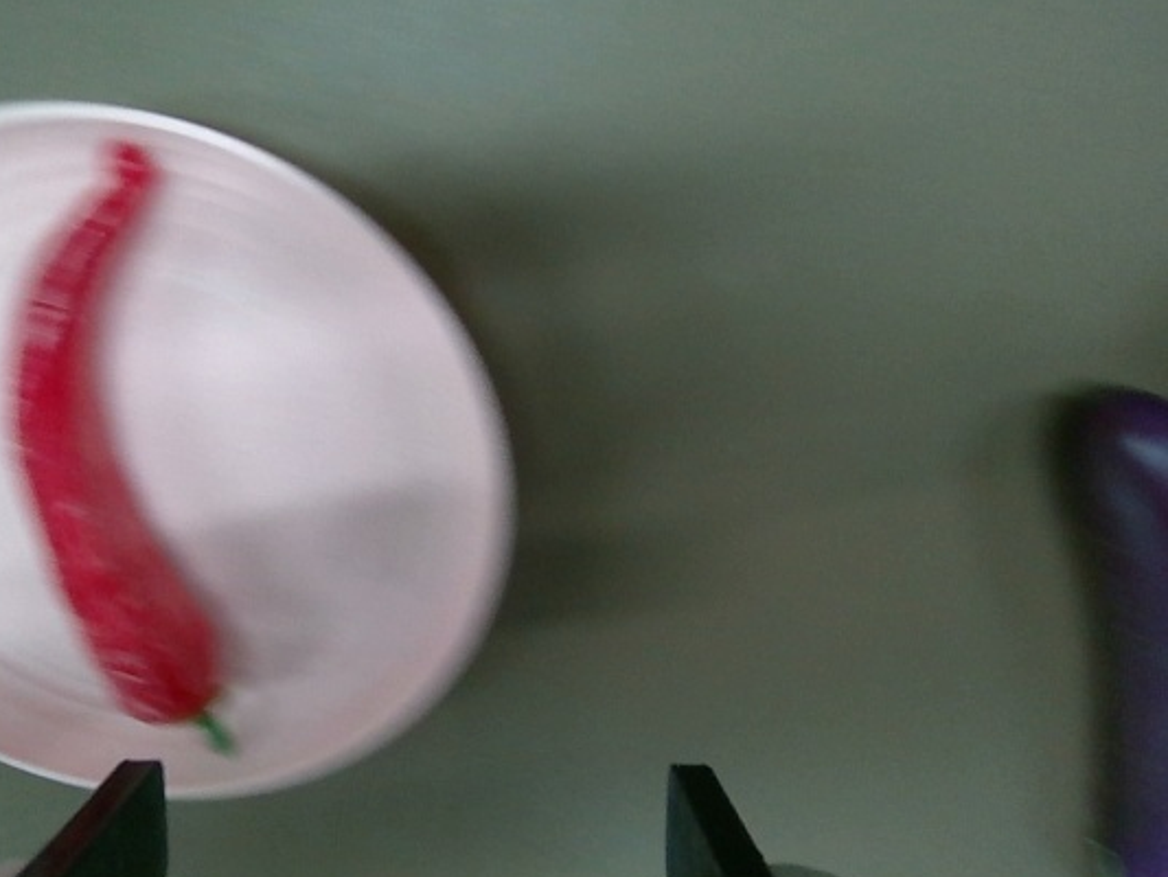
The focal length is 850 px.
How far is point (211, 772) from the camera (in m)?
0.262
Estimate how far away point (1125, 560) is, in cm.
24.9
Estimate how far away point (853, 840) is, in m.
0.295
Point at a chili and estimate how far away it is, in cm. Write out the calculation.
Pixel: (97, 516)
Endpoints: (74, 223), (141, 720)
Size in pixels = √((141 − 74)² + (720 − 223)²) = 501 px
Physical size ≈ 13.1 cm
Distance from the camera = focal length × physical size ÷ size in pixels = 850 × 13.1 ÷ 501 = 22.2 cm
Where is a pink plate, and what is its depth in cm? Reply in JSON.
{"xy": [360, 408], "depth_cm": 22.0}
